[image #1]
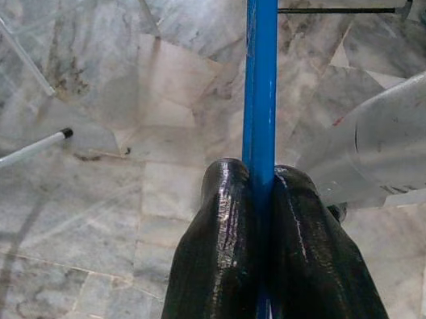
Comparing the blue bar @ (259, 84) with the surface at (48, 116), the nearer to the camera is the blue bar @ (259, 84).
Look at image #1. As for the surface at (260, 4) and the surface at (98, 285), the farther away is the surface at (98, 285).
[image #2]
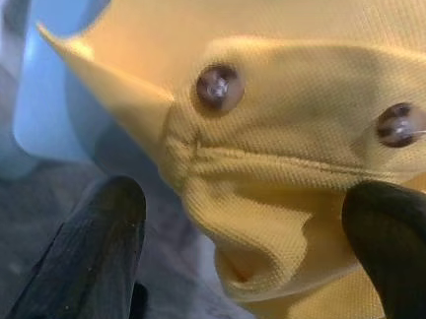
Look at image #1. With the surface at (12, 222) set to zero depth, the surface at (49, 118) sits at 0.139 m.
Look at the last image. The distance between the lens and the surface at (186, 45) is 0.104 m.
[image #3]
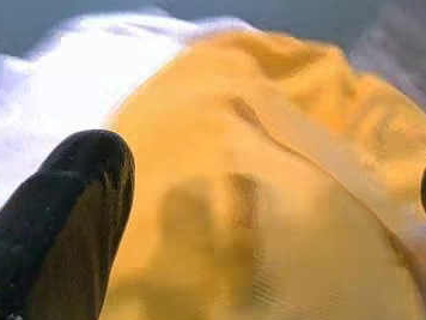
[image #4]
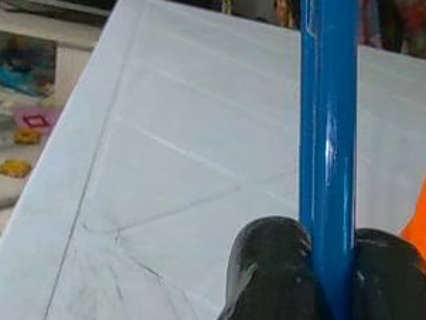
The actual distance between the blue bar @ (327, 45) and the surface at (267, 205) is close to 0.264 m.
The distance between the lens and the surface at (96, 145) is 0.368 m.
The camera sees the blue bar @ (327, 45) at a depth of 0.088 m.
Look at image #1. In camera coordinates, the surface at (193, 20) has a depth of 1.166 m.
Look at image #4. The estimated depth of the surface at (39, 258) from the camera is 0.255 m.
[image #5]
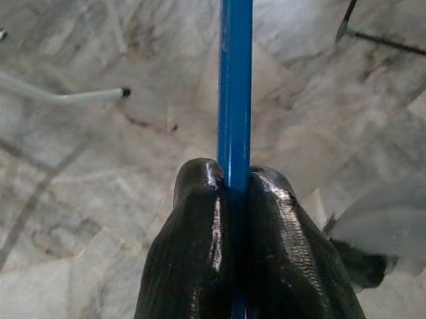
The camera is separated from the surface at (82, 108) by 0.950 m.
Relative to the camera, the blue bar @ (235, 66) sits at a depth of 0.081 m.
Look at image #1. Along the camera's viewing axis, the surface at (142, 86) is 1.038 m out.
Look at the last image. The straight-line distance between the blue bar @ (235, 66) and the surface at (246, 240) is 0.040 m.
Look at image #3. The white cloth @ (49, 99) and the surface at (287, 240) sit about 0.149 m from each other.
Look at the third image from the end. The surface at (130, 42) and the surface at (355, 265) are 0.190 m apart.
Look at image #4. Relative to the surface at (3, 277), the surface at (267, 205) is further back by 0.108 m.
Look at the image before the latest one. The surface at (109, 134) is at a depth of 0.385 m.
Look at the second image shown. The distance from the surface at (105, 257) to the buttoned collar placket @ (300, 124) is 0.050 m.
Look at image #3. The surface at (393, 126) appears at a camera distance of 0.347 m.
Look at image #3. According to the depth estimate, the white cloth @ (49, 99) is 0.250 m from the camera.
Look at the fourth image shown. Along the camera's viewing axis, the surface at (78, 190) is 0.313 m out.
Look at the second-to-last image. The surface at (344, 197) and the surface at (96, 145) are 0.300 m apart.
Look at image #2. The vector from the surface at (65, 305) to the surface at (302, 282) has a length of 0.066 m.
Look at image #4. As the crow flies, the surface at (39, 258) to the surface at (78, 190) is 0.064 m.
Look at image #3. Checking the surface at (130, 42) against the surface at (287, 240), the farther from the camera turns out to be the surface at (130, 42).
